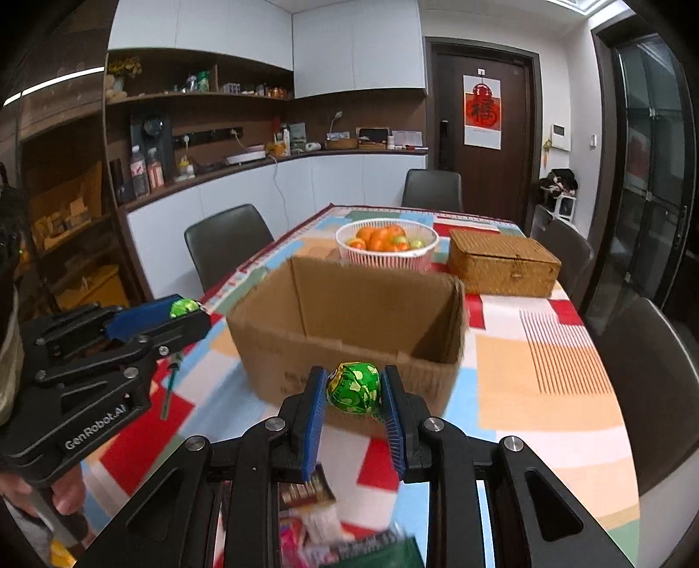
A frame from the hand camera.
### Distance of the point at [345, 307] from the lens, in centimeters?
Its depth is about 37.9 cm.

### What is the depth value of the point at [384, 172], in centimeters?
About 184.2 cm.

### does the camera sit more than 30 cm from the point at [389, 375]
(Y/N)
N

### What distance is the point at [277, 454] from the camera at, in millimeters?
About 65 mm from the camera.

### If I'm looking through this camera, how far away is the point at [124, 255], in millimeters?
Looks like 821 mm.

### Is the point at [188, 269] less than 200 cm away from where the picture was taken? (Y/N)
Y

